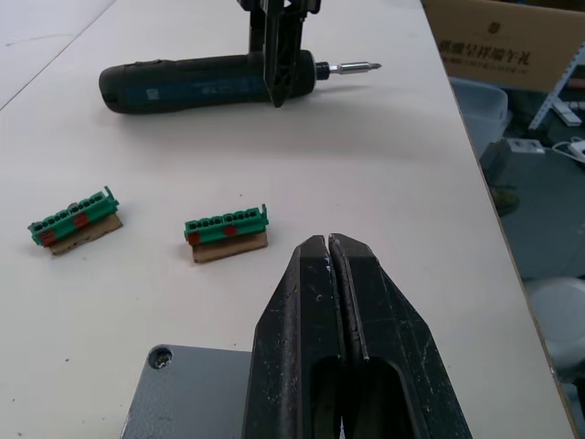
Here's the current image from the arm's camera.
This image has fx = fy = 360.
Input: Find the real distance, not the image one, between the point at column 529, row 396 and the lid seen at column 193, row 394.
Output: 15.7 centimeters
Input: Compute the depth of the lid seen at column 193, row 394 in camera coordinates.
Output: 11.5 centimeters
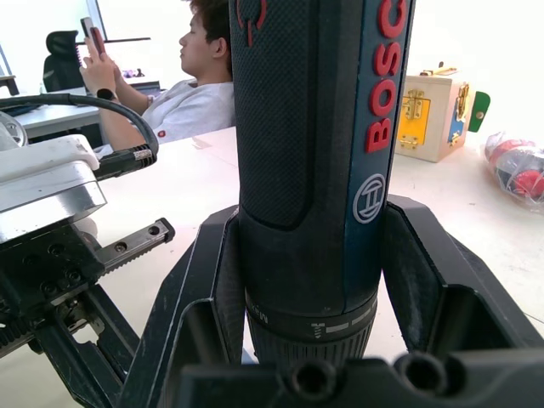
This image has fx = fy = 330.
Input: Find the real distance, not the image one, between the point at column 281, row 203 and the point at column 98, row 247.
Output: 13.3 centimeters
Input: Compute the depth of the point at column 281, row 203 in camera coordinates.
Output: 7.2 centimeters
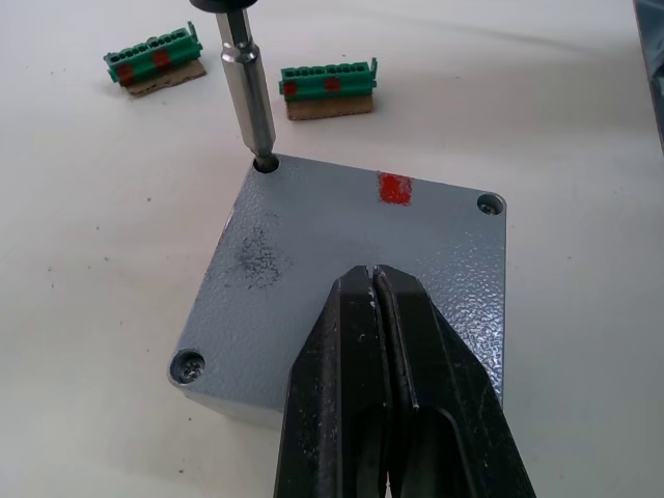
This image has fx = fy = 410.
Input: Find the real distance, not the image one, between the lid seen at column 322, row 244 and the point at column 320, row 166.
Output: 2.7 centimeters
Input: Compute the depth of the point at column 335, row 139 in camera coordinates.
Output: 20.3 centimeters
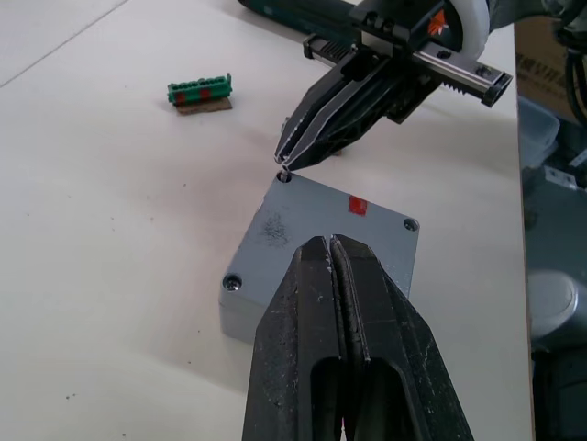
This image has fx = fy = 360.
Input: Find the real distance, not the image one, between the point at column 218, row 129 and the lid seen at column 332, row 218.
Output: 14.0 centimeters
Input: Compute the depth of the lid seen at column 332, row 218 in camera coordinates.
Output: 17.1 centimeters
